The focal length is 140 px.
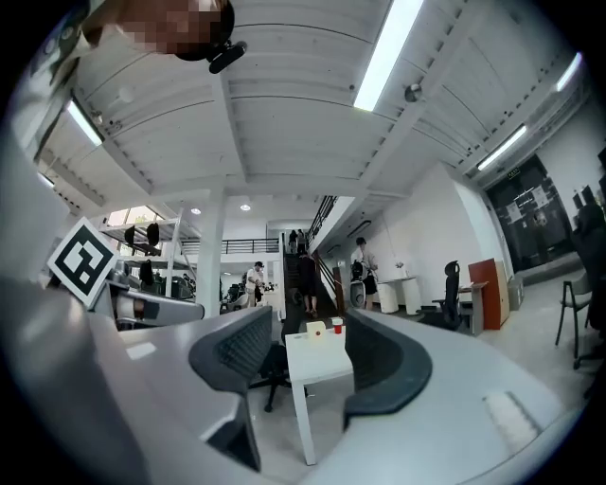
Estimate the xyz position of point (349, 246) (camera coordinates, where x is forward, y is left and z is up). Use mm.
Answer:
(4636, -1460, -290)

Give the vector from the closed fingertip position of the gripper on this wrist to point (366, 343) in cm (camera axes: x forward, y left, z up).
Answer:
(-3.7, -4.3, -1.0)

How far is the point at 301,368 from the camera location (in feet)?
1.737

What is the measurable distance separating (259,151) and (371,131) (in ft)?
5.027

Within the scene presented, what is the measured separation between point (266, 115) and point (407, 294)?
143.77 inches

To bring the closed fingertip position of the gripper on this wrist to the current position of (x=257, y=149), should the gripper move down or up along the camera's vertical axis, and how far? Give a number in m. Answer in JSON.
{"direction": "up", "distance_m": 1.264}

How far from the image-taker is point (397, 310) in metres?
2.751

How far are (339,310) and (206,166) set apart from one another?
13.620ft

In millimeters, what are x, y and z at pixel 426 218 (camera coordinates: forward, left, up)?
(2260, -2324, 381)

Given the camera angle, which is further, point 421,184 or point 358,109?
point 421,184

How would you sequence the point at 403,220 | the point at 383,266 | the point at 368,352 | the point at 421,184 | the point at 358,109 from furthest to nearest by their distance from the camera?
1. the point at 383,266
2. the point at 403,220
3. the point at 421,184
4. the point at 358,109
5. the point at 368,352

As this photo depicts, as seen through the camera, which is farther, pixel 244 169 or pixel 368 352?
pixel 244 169

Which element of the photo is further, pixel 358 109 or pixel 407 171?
pixel 407 171

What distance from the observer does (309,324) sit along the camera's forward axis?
0.935 metres

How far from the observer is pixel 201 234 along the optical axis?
1675mm

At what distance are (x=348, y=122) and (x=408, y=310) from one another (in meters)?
3.325

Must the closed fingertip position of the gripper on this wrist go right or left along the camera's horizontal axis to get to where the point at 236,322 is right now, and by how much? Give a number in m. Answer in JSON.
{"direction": "left", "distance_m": 0.030}

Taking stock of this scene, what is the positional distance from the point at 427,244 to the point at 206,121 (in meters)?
3.883

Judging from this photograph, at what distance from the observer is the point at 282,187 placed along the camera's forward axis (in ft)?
7.084

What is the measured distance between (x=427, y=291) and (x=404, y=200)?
6.496ft

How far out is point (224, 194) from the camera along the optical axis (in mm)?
2017

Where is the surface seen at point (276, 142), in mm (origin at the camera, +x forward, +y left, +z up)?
(1653, 397, 1259)

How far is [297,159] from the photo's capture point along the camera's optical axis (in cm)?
197.3

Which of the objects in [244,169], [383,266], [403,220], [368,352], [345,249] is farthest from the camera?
[345,249]

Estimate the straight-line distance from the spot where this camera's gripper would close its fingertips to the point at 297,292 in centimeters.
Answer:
141.0

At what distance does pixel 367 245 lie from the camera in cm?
419.8

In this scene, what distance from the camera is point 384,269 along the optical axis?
3464mm
